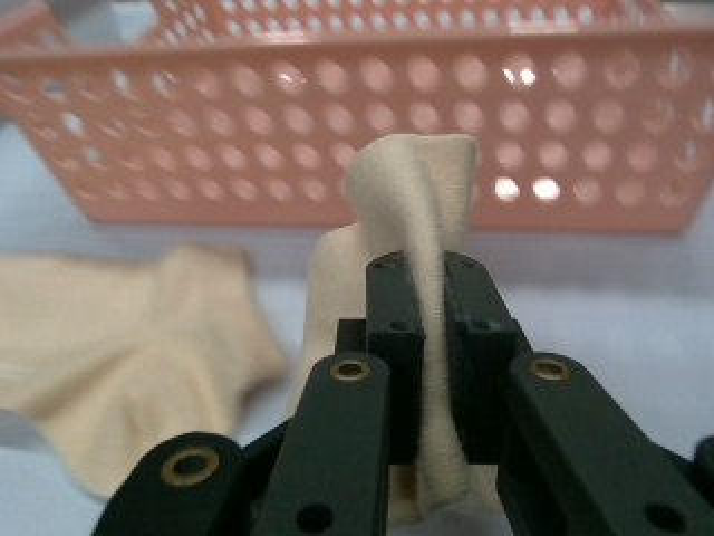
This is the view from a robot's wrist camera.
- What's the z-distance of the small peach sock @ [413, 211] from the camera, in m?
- The small peach sock @ [413, 211] sits about 0.10 meters away.
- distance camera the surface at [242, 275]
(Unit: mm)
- 198 millimeters, roughly.
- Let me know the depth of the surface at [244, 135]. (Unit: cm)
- Approximately 18 centimeters.
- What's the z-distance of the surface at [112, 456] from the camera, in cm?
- Looks like 15 centimeters.
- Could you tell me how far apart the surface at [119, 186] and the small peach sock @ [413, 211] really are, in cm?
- Close to 16 centimeters.
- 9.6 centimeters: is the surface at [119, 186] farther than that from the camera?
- Yep.
